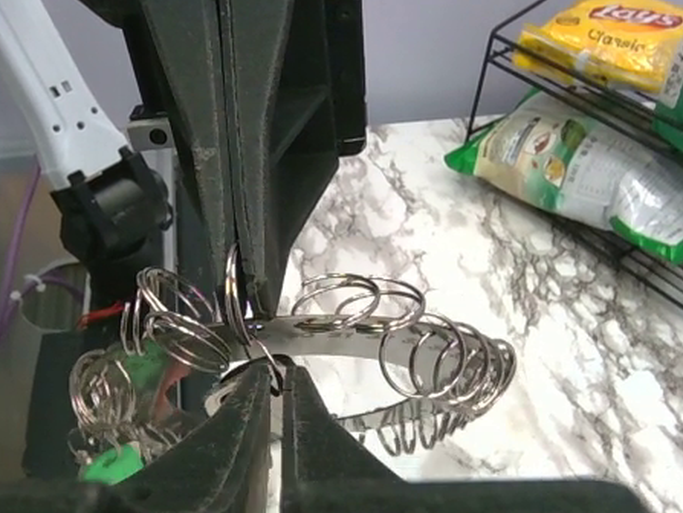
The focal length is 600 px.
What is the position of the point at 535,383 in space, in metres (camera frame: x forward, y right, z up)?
(0.528, 0.169, -0.112)

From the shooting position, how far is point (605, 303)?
23.65 inches

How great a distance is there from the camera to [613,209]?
1.935 feet

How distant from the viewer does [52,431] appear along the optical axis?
466 mm

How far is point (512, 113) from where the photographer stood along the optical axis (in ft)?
2.247

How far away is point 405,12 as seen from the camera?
74.6 cm

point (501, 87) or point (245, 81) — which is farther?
point (501, 87)

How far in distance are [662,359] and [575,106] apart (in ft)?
0.818

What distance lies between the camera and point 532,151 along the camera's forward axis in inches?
25.17

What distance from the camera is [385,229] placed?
0.665m

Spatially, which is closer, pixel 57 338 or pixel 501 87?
pixel 57 338

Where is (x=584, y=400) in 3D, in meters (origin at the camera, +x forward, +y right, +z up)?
(0.518, 0.207, -0.124)

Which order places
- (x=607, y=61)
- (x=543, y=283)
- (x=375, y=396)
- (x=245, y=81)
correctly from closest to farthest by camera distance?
(x=245, y=81), (x=375, y=396), (x=607, y=61), (x=543, y=283)

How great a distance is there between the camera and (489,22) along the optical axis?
0.777 metres

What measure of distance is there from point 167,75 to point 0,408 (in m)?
0.453

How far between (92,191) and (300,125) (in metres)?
0.360

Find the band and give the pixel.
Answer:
(344, 333)

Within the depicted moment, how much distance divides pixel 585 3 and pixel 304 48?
61.3 cm
